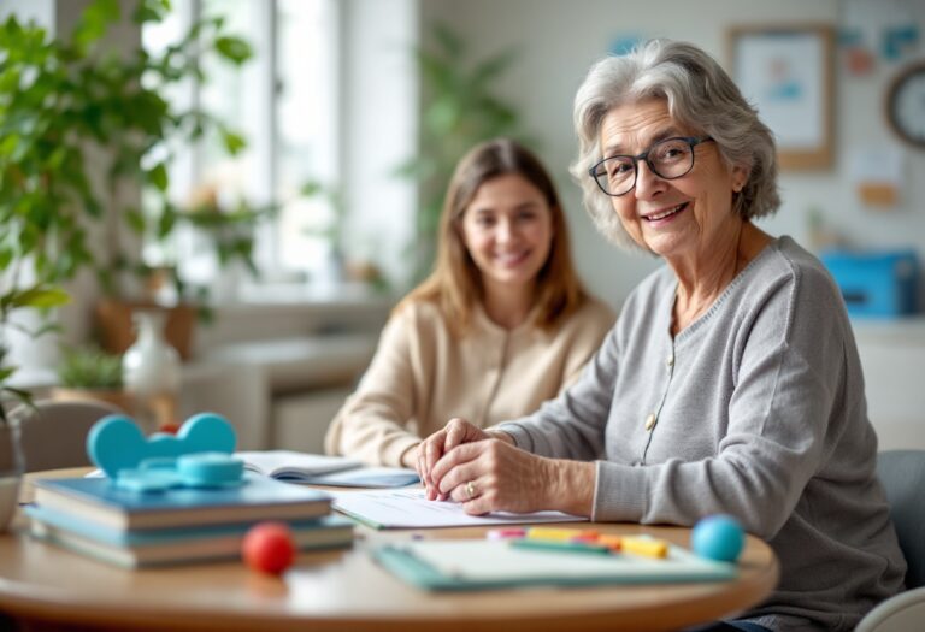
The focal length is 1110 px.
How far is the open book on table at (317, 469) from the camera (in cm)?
176.2
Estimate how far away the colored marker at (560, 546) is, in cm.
115.6
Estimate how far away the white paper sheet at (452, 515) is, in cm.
143.4
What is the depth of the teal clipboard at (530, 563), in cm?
108.9
